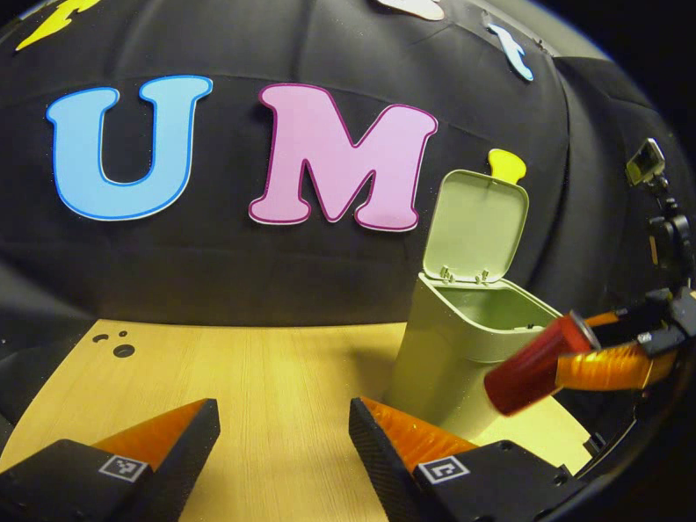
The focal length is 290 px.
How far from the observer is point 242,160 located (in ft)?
1.391

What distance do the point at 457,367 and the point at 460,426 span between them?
0.139m

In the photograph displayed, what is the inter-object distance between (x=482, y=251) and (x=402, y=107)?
33.1 centimetres

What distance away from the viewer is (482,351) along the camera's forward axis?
0.888 ft

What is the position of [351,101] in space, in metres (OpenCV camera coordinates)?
(0.024, -0.321, 0.431)

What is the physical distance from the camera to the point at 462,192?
0.415m

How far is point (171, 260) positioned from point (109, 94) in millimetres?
398

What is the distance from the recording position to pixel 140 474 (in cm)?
4.4

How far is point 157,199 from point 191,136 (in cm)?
13.8

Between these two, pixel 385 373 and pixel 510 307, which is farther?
pixel 385 373

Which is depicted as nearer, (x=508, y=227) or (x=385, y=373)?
(x=508, y=227)

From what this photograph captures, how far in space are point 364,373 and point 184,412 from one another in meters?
0.490

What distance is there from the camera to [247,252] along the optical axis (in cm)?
51.6

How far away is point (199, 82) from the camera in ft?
1.076

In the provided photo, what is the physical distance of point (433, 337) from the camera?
13.81 inches

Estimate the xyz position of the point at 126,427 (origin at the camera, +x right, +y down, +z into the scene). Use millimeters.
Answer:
(-330, 301, 262)

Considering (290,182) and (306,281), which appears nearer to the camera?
(290,182)

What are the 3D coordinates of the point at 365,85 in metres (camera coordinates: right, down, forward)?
(0.055, -0.362, 0.424)

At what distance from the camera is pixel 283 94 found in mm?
388

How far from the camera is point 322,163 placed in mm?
469

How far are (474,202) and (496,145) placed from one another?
0.298 metres
